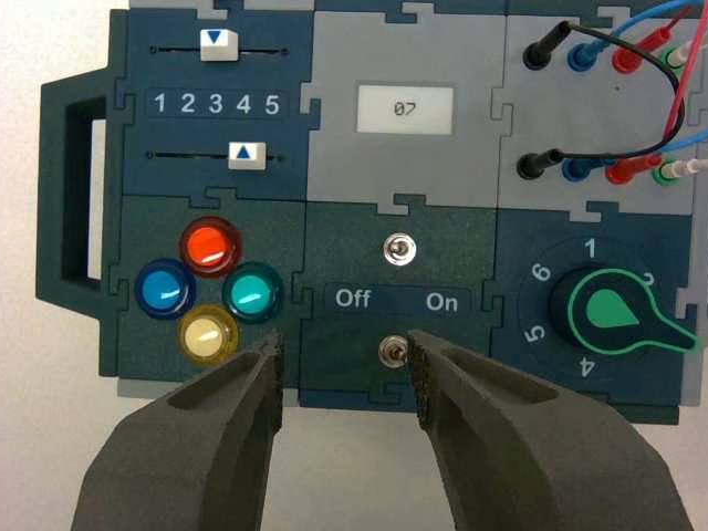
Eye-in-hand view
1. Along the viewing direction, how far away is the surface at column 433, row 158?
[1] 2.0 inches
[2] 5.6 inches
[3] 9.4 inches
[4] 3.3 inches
3
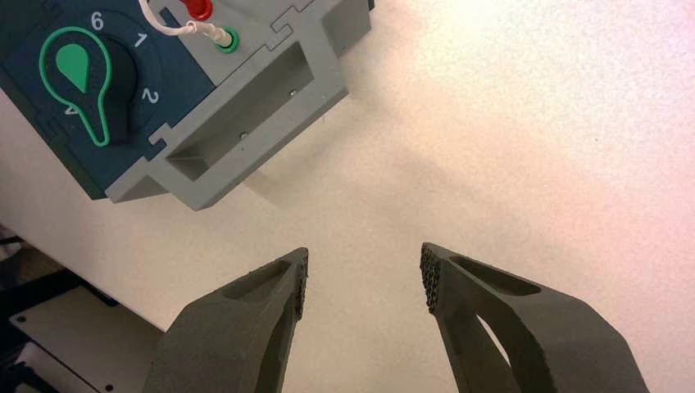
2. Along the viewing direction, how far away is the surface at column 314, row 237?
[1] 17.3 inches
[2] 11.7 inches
2
